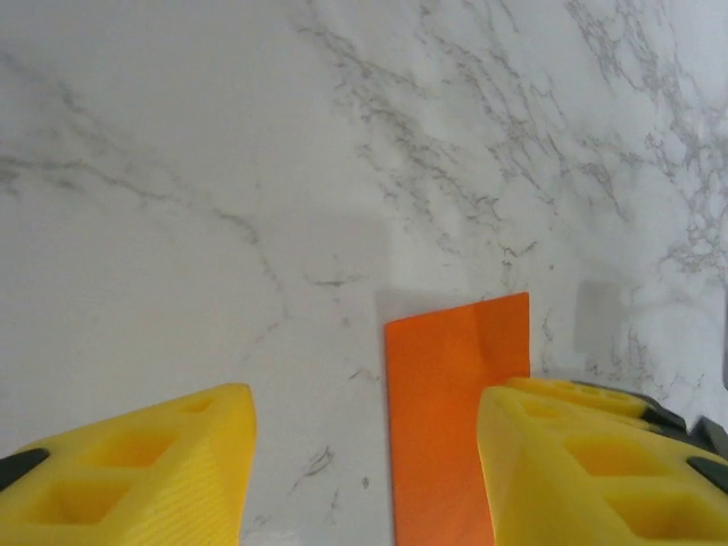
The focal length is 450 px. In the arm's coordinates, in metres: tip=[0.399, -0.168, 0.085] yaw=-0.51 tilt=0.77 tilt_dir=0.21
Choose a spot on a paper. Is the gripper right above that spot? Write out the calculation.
Paper: at (449, 421)
Where the gripper would land: (244, 348)
Gap right in the picture ≈ 0.101 m
Gap up in the picture ≈ -0.048 m
Picture right, in the arm's axes = (cos(yaw), sin(yaw)) = (cos(-0.51), sin(-0.51)) = (0.873, -0.488)
Picture up, in the arm's axes = (-sin(yaw), cos(yaw)) = (0.488, 0.873)
Move = gap right * picture right + gap up * picture up = 0.101 * (0.873, -0.488) + (-0.048) * (0.488, 0.873) = (0.065, -0.091) m
New position = tip + move = (0.399, -0.168) + (0.065, -0.091) = (0.464, -0.259) m
Length of the move = sqrt(0.065^2 + (-0.091)^2) = 0.112 m
Lined up (within 0.02 m)? 0.112 >= 0.02, so no
